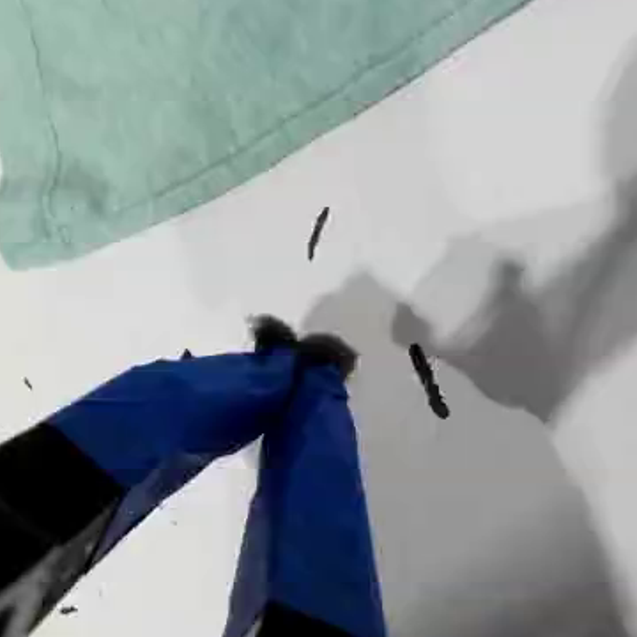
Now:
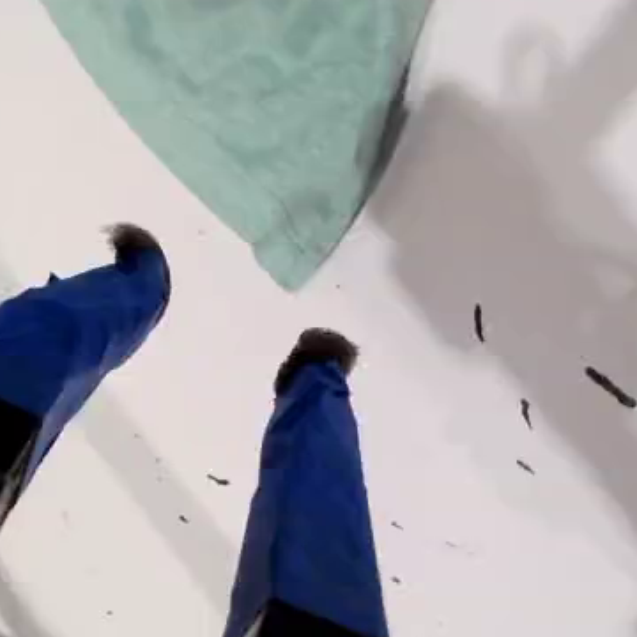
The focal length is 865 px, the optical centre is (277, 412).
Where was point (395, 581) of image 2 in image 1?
hidden
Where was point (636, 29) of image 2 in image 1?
out of view
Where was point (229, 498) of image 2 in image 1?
out of view
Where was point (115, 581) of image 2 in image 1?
out of view
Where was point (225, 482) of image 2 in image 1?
out of view
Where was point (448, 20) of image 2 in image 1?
out of view
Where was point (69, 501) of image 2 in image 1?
out of view
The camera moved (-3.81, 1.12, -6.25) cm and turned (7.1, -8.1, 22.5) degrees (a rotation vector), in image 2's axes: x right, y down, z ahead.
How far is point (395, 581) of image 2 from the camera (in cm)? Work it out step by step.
Same point in image 1: hidden, so can't triangulate
Depth by eye ≈ 30.0 cm
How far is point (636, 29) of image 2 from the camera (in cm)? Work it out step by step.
Same point in image 1: out of view, so can't triangulate
Depth by eye ≈ 20.7 cm
